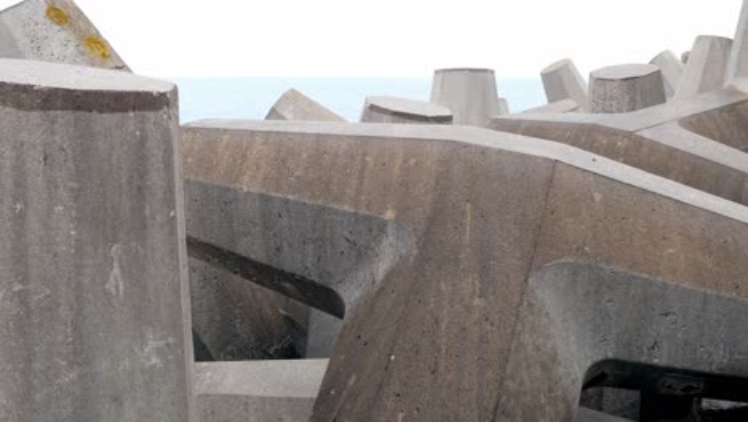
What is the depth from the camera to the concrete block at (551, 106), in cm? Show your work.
Edges: (522, 111), (579, 104)
Real span parallel to the image plane ≈ 38.5 cm
Apparent span = √((579 − 522)² + (111 − 104)²) = 57 px
Focal length ≈ 930 px
Distance from the camera = focal length × real span / apparent span = 930 × 38.5 / 57 = 628.2 cm
